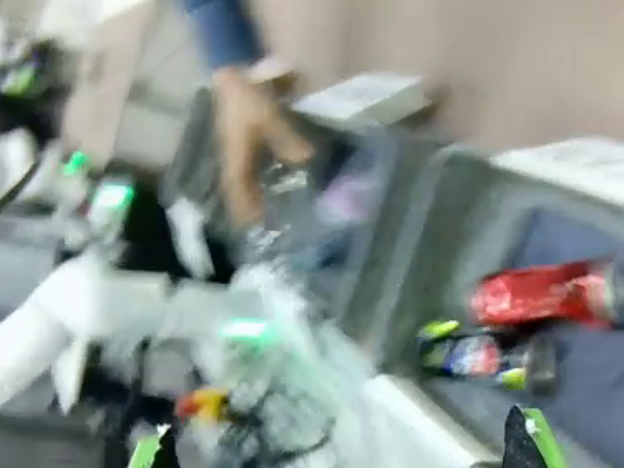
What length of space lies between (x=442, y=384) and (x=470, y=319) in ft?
0.218

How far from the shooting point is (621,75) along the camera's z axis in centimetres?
46.8

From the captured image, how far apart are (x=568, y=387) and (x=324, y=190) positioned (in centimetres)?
43.0

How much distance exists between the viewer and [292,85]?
950 mm

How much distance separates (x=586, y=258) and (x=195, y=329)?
0.774m

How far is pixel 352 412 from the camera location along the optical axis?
0.880 meters

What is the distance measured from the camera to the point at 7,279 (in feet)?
16.136

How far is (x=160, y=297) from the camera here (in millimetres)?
1053

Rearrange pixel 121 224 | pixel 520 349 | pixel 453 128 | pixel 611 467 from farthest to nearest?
pixel 121 224 → pixel 453 128 → pixel 520 349 → pixel 611 467

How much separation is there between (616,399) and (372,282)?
10.20 inches

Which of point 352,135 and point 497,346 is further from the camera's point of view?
point 352,135

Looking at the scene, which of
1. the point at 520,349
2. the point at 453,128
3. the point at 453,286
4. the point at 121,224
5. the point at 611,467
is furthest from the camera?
the point at 121,224

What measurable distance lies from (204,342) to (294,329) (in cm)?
43.9

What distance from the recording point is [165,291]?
41.91 inches

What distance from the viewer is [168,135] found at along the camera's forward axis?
8.181 feet

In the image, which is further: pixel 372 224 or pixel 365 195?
pixel 365 195

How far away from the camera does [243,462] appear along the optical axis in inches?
42.84

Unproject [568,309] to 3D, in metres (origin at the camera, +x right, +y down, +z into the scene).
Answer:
(0.195, 0.054, 0.429)

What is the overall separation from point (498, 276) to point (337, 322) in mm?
179

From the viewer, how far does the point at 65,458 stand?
373.5 cm

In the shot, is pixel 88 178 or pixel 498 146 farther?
pixel 88 178

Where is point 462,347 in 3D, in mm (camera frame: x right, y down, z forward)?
(128, 95, 497)

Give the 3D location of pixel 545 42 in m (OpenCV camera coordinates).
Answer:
(0.227, -0.192, 0.546)
